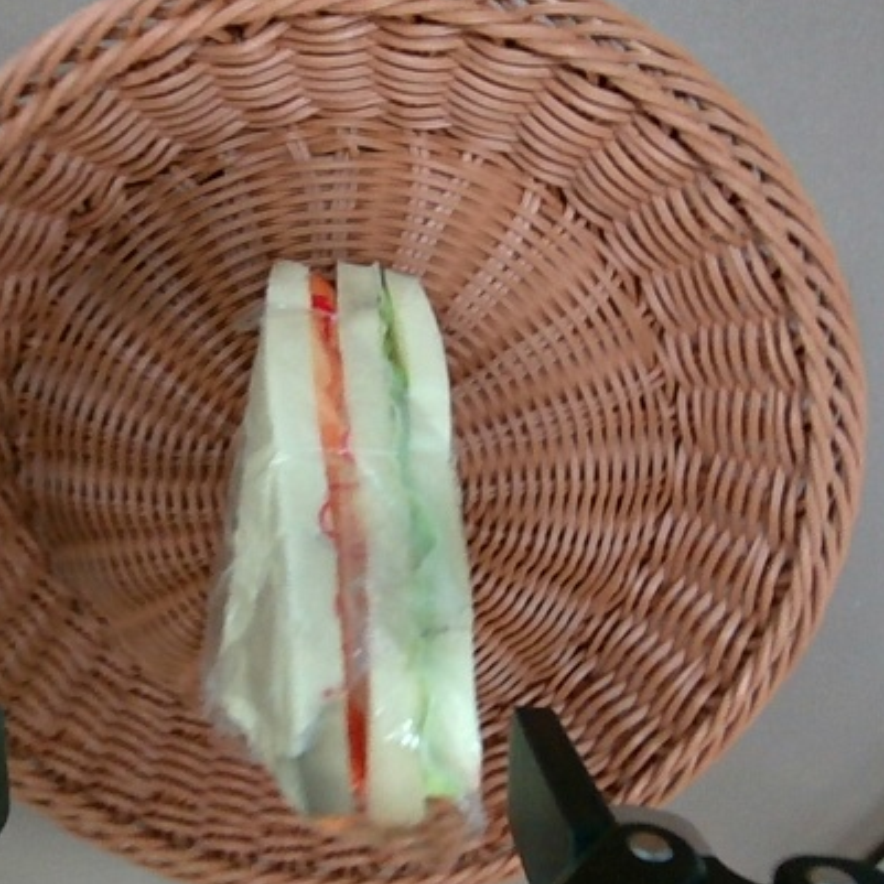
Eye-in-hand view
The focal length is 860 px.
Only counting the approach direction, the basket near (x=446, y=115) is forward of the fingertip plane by 100 millimetres.
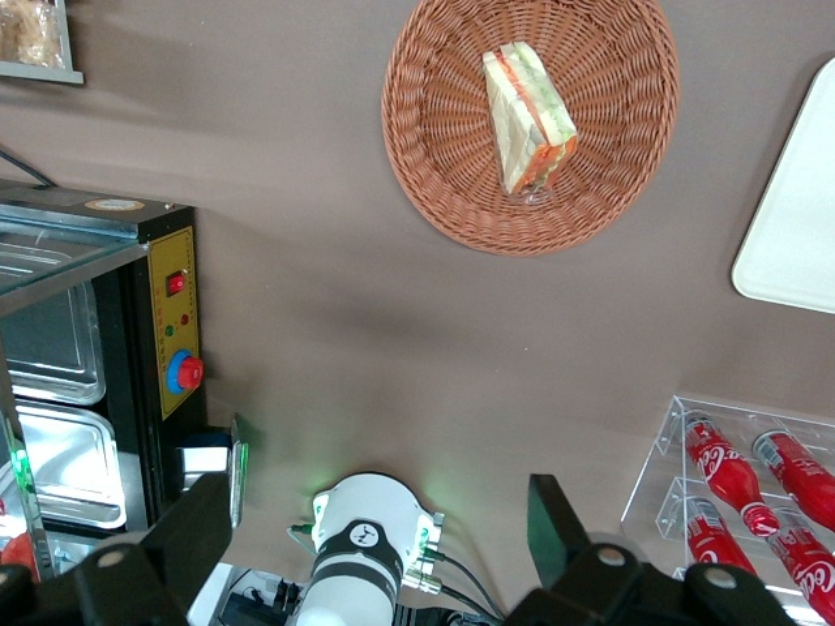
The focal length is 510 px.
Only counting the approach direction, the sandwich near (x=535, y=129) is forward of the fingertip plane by 319 millimetres.
